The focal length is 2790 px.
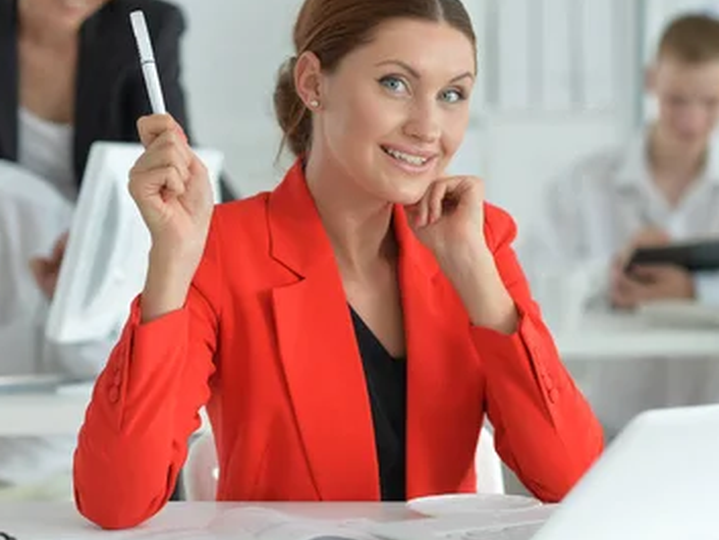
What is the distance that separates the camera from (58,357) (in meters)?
4.75

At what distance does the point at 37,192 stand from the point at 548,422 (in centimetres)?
235

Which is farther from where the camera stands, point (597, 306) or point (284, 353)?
point (597, 306)

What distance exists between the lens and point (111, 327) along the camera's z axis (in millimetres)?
4386

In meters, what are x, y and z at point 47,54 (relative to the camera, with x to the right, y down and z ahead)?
(-0.63, -0.44, 5.65)

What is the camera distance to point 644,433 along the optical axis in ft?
6.65

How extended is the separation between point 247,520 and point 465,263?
47 centimetres

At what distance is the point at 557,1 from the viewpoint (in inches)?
322

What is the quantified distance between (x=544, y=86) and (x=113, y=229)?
13.9 ft

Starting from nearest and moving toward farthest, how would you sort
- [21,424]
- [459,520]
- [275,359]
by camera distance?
[459,520], [275,359], [21,424]

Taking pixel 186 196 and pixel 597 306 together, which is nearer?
pixel 186 196

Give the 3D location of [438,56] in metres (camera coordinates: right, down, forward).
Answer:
(0.08, -0.23, 2.97)

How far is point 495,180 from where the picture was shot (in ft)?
27.8

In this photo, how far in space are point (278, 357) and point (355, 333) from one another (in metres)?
0.14

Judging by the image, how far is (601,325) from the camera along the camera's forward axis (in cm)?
624

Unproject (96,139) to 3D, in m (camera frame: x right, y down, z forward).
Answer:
(-0.51, -0.26, 5.48)

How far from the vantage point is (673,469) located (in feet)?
6.97

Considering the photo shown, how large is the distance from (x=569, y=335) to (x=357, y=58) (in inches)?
118

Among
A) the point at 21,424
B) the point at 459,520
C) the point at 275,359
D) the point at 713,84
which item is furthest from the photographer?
the point at 713,84

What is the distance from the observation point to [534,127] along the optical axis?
8350 mm

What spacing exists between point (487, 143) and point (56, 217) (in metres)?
3.54

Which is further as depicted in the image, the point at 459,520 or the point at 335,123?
the point at 335,123

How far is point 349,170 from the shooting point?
300cm
